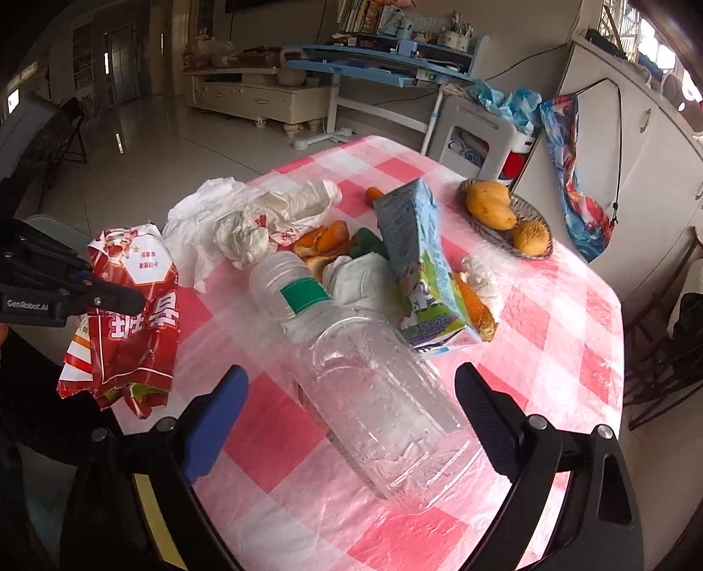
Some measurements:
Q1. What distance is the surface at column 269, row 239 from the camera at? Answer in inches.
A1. About 7.3 inches.

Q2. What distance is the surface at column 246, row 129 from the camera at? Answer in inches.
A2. About 55.9 inches.

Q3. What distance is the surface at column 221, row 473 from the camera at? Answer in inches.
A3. About 4.6 inches.

